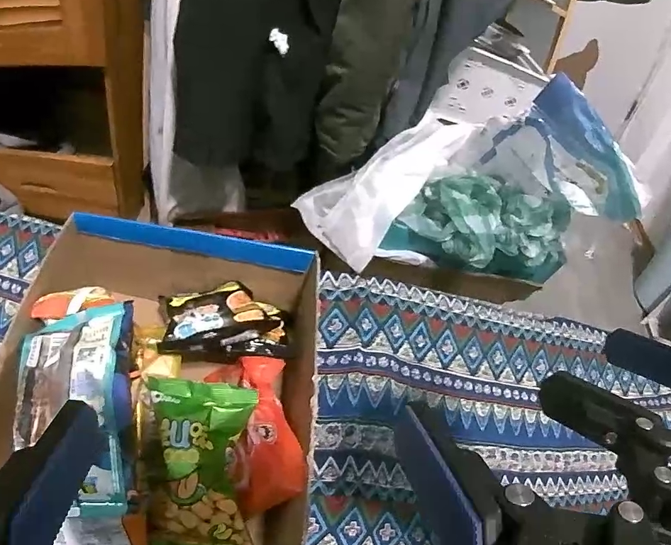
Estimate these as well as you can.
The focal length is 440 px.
| range to the orange bag located at 272,447 | 29 cm |
| distance from the spot at pixel 280,286 to the orange bag located at 272,447 | 16 cm |
| depth of the cardboard box located at 76,261 | 36 cm |
| viewer distance to the light blue pack located at 79,375 | 24 cm |
